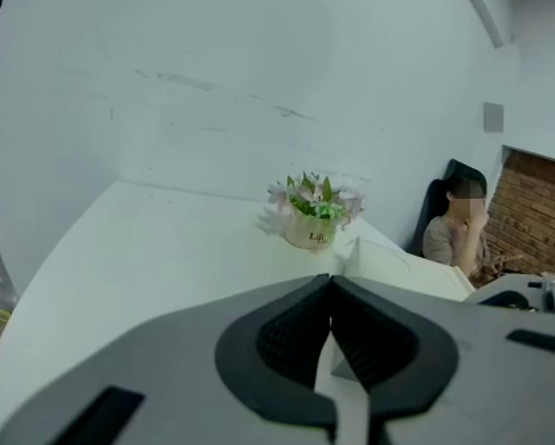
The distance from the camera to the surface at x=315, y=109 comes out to 0.536 meters.
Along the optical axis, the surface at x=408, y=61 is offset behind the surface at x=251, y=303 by 0.409 meters.
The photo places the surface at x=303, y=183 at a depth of 0.454 meters.
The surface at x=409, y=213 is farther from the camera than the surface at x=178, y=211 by 0.459 meters.
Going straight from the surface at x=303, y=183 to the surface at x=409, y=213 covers 0.812 meters.
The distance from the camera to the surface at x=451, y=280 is 0.312 meters.
